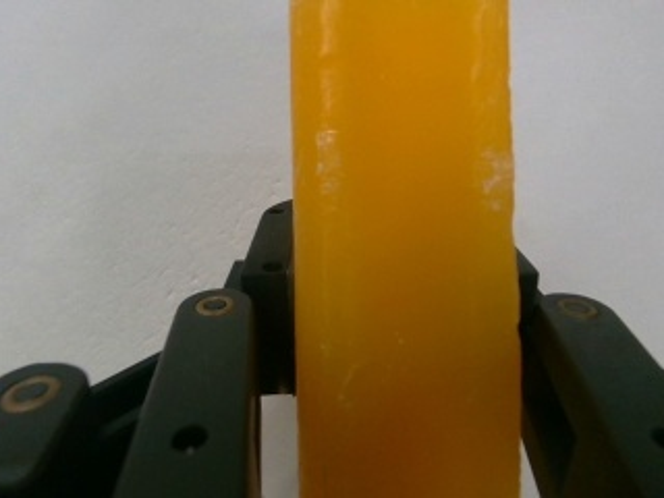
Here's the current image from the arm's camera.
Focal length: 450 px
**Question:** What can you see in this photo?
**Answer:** An orange-yellow block, black gripper parts and a white background

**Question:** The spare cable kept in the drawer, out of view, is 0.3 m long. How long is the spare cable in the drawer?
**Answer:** 0.3 m

**Question:** Camera-to-point x=355, y=268 range in mm? Return JSON.
**Answer:** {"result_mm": 72}

**Question:** Depth estimate for the point at x=403, y=250, please. [mm] Return JSON.
**Answer:** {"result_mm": 71}

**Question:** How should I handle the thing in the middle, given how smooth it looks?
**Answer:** Hold it by its sides with a firm but gentle grip, as its surface may be slippery or easily marked.

**Question:** Is it the case that point x=142, y=268 is closer to the camera than point x=376, y=368? Return JSON.
**Answer:** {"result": false}

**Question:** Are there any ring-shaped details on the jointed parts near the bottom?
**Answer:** Yes, there are brownish rings on them.

**Question:** Depth-wise, which is further back, point x=469, y=447 or point x=617, y=270? Return JSON.
**Answer:** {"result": "point x=617, y=270"}

